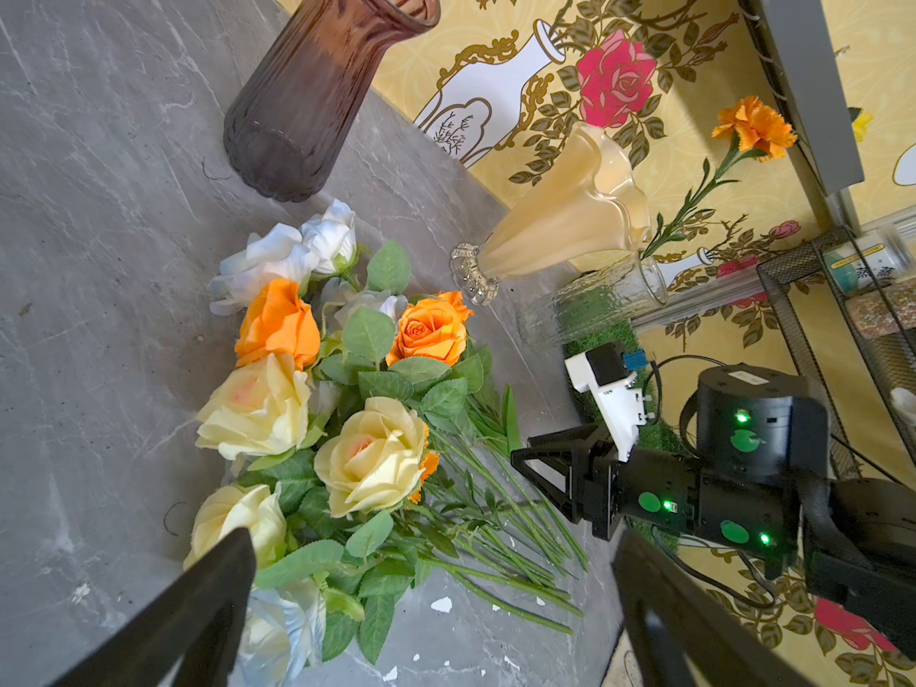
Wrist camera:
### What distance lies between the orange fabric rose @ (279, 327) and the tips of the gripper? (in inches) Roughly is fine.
8

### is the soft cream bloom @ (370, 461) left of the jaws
yes

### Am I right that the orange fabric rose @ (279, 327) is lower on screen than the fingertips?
no

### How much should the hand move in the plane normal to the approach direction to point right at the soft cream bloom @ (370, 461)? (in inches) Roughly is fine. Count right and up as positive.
(-2, -4)

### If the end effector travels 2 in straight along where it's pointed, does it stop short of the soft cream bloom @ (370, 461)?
yes

